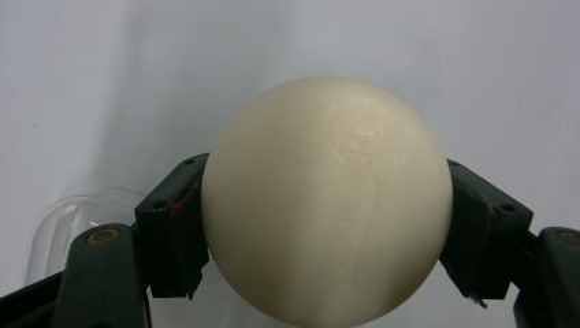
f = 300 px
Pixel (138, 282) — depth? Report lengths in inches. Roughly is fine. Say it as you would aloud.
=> two inches
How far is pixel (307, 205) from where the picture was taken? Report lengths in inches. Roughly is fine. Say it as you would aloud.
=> three inches
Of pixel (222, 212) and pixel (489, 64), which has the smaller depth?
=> pixel (222, 212)
